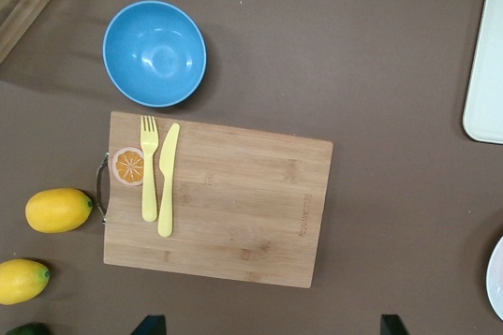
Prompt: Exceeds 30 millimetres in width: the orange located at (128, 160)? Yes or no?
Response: Yes

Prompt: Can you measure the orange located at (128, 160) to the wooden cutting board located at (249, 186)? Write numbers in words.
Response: One hundred eighty-two millimetres

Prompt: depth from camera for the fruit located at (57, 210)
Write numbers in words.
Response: Five hundred three millimetres

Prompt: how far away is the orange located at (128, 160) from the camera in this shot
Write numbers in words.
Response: Five hundred thirty-four millimetres

